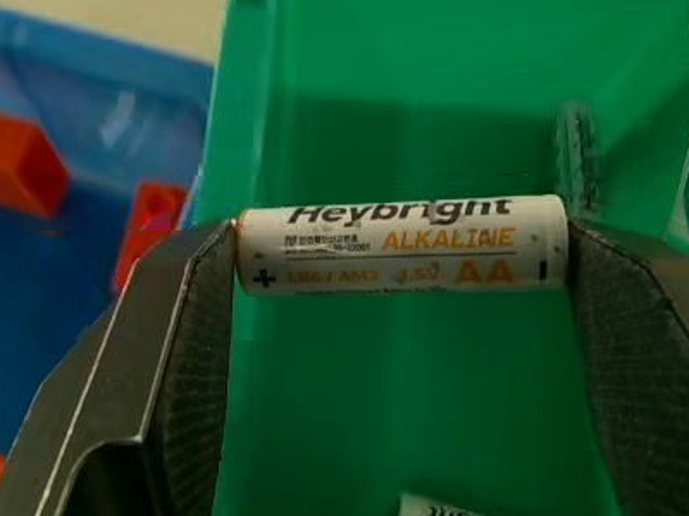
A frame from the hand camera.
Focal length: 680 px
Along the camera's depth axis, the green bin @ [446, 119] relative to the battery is farther.
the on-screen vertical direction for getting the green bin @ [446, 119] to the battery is down
